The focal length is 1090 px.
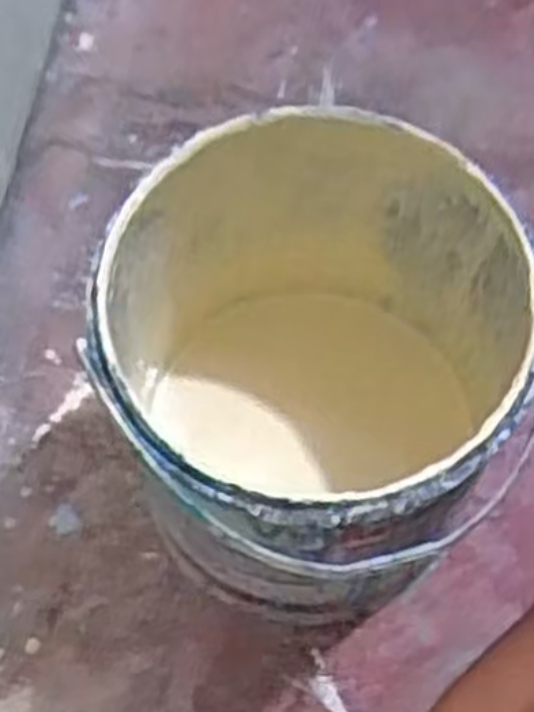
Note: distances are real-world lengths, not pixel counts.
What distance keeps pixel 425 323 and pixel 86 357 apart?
211mm

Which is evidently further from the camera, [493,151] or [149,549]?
[493,151]

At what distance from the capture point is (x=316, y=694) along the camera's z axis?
53.8 cm

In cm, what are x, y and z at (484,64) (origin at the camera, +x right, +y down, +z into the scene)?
(14.0, -18.6, 72.3)

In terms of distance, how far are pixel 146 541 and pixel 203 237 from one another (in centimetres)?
16.8

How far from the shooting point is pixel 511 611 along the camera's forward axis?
0.56m

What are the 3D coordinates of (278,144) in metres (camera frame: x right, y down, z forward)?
(0.005, -0.087, 0.465)

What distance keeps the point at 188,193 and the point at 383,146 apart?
84 millimetres

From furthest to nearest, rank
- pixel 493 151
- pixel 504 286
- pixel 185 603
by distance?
pixel 493 151, pixel 185 603, pixel 504 286

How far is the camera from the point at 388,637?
0.55 metres

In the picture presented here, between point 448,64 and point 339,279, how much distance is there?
0.709ft

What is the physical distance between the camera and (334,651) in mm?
547

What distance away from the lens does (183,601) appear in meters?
0.56

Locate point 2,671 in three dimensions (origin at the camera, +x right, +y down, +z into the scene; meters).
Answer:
(-0.136, 0.162, 0.546)

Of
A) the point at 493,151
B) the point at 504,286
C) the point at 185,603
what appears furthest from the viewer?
the point at 493,151

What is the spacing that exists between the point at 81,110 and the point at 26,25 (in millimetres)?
59

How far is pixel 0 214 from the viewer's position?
2.140 feet

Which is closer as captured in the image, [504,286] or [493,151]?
[504,286]

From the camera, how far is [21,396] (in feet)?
2.00

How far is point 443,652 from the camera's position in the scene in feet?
1.79

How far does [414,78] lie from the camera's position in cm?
70.3

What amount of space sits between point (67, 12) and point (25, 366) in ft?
0.78

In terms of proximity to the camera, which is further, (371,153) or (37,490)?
(37,490)
